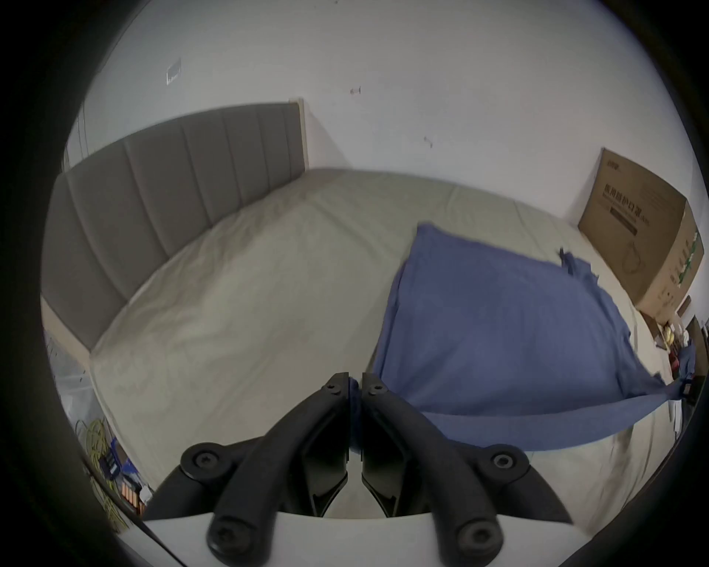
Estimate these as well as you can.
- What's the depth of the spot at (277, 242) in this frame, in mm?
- The depth of the spot at (277, 242) is 421 mm.
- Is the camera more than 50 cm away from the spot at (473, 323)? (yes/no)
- no
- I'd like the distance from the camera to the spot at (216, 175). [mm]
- The camera is separated from the spot at (216, 175) by 470 mm.
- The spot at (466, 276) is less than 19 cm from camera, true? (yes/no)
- no
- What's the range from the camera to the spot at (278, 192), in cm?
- The estimated depth of the spot at (278, 192) from the camera is 68.0 cm.
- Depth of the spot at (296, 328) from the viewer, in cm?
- The spot at (296, 328) sits 26.8 cm from the camera.
